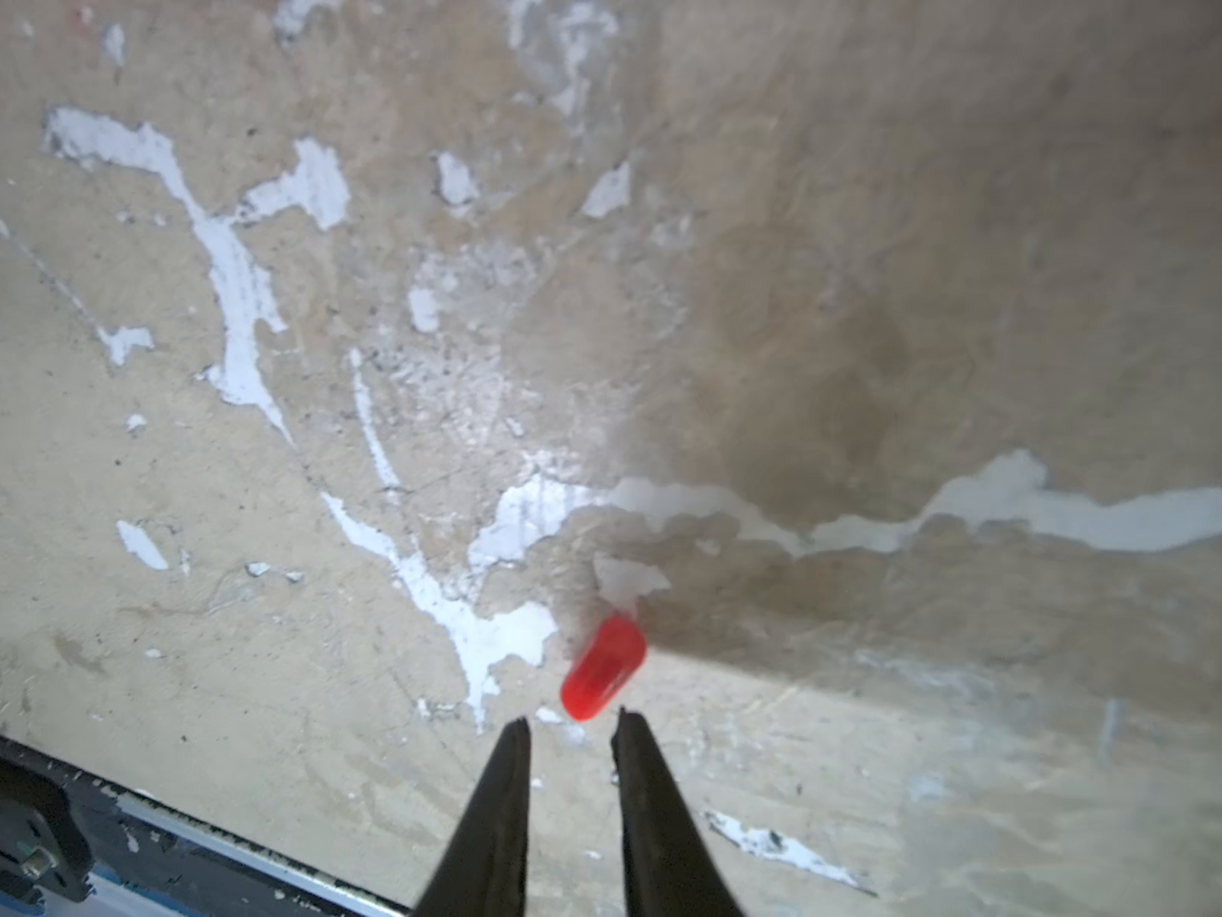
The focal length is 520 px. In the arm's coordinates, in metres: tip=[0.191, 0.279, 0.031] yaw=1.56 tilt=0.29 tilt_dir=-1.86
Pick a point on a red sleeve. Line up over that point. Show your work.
Red sleeve: at (603, 669)
Where the gripper would land: (595, 683)
Error right in the picture ≈ 0.002 m
Error up in the picture ≈ 0.003 m
Picture right, in the arm's axes = (cos(yaw), sin(yaw)) = (cos(1.56), sin(1.56)) = (0.011, 1.000)
Picture up, in the arm's axes = (-sin(yaw), cos(yaw)) = (-1.000, 0.011)
Move = error right × picture right + error up × picture up = 0.002 × (0.011, 1.000) + 0.003 × (-1.000, 0.011) = (-0.003, 0.002) m
Target = tip + move = (0.191, 0.279) + (-0.003, 0.002) = (0.188, 0.281) m
Distance to move = √((-0.003)² + 0.002²) = 0.004 m
Lined up to begin with (within 0.02 m)? 0.004 < 0.02, so yes
